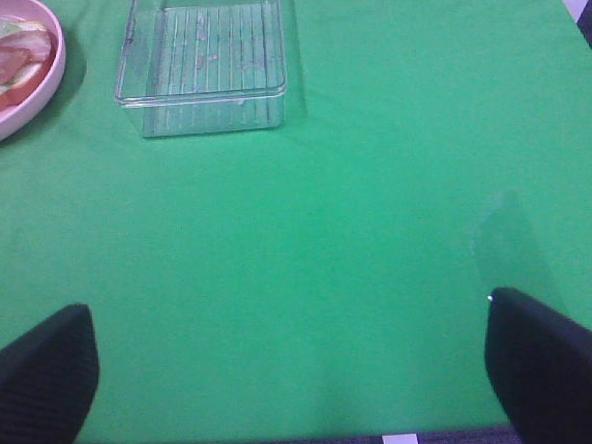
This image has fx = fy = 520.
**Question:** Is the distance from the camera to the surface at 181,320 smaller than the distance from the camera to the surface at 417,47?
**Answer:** Yes.

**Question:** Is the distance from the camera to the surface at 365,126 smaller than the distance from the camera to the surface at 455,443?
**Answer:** No.

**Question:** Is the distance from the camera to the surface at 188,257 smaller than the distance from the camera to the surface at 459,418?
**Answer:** No.

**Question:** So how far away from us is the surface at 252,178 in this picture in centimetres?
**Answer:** Roughly 40.1 cm.

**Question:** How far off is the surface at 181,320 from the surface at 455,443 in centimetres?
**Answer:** Roughly 18.0 cm.

